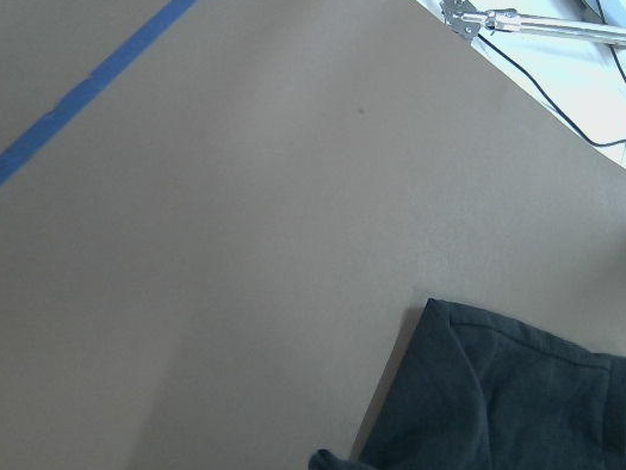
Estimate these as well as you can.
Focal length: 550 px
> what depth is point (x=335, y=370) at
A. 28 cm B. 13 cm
A.
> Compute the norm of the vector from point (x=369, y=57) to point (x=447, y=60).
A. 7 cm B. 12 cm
A.
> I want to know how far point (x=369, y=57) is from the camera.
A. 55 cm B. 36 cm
B.
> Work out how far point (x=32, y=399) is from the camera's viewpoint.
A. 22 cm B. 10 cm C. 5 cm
A.
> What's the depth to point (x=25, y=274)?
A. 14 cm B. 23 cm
B.
